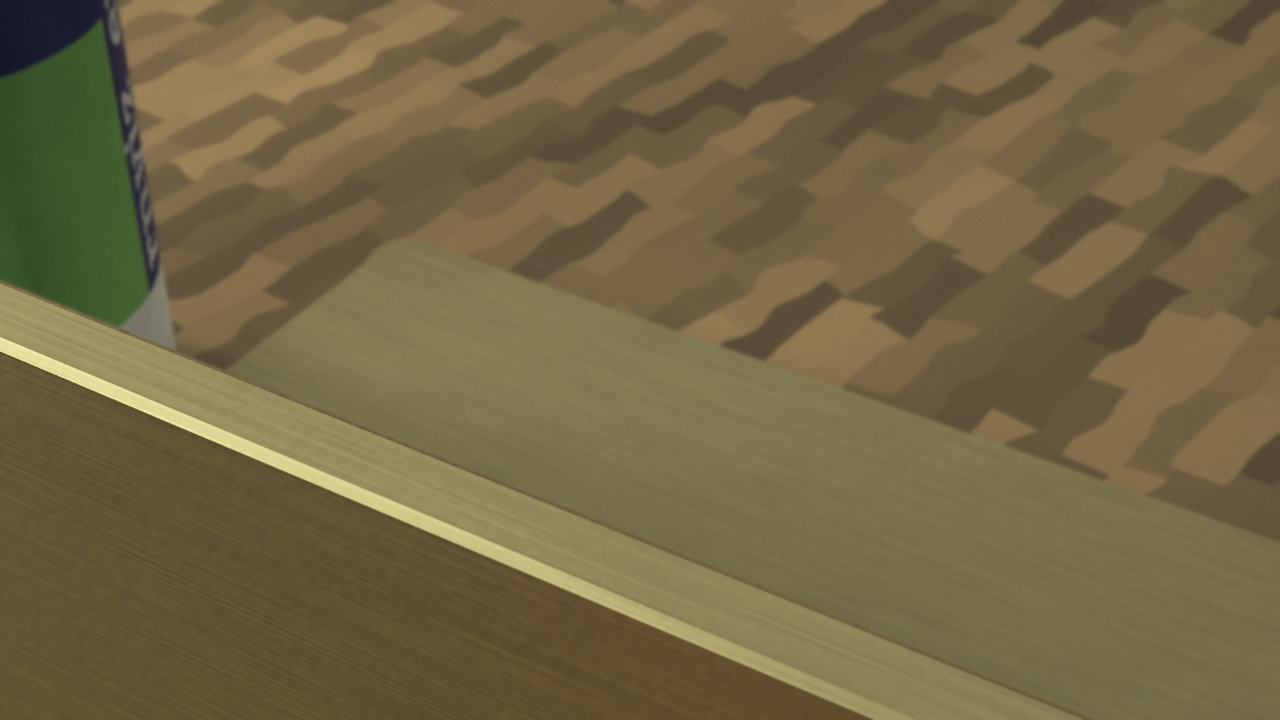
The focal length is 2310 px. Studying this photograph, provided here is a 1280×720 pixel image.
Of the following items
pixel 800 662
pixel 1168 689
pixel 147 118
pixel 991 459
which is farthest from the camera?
pixel 147 118

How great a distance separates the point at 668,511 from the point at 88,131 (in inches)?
6.20

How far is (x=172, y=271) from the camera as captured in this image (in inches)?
25.23

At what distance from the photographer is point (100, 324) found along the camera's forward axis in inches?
9.38

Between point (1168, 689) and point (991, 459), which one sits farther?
point (991, 459)

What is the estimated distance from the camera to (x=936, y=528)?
0.526 m

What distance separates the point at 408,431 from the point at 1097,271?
0.655 ft

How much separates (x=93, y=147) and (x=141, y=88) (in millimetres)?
210

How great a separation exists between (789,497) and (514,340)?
93 millimetres

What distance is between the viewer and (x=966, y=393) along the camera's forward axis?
1.928 feet

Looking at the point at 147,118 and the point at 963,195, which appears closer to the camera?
the point at 963,195

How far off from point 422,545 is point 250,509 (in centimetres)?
2.5

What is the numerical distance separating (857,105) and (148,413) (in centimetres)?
49.9

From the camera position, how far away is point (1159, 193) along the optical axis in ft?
2.178

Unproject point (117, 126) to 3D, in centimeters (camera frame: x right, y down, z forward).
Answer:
(-12.0, -5.4, 53.1)

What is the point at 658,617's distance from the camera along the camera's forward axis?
0.203m

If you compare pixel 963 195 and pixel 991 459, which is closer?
pixel 991 459

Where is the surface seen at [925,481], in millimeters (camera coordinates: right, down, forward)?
(67, 28, 540)

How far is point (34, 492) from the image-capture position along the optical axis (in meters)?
0.262

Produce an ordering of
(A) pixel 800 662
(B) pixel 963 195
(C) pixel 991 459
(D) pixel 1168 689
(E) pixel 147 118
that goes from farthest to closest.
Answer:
(E) pixel 147 118 > (B) pixel 963 195 > (C) pixel 991 459 > (D) pixel 1168 689 > (A) pixel 800 662

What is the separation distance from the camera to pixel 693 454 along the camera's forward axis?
0.550 m

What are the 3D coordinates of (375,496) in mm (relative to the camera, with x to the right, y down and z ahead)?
(-25, 13, 217)

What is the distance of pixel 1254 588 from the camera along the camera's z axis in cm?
50.7
